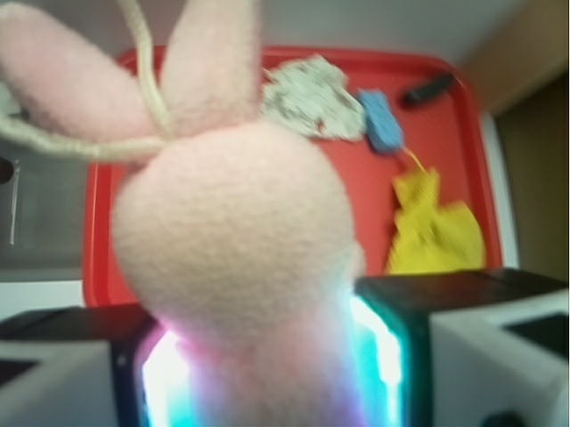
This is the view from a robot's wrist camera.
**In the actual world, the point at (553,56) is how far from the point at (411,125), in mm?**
~150 mm

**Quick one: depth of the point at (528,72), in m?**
~0.269 m

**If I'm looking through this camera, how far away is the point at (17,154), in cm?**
~32.2 cm

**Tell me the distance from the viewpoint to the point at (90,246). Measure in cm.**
~27.7 cm

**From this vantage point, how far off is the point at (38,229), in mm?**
~309 mm

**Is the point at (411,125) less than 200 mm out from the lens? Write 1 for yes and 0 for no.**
0

